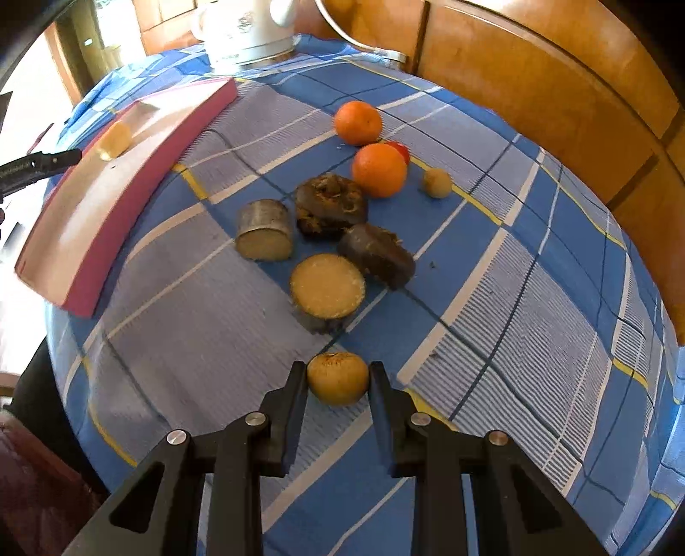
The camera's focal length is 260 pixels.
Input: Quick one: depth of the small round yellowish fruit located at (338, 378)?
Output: 10.5 cm
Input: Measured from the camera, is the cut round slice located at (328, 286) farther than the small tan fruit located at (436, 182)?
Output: No
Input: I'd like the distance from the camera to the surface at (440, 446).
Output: 6.5 cm
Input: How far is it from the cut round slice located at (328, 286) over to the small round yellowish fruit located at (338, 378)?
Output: 4.3 cm
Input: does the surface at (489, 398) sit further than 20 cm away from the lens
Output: No
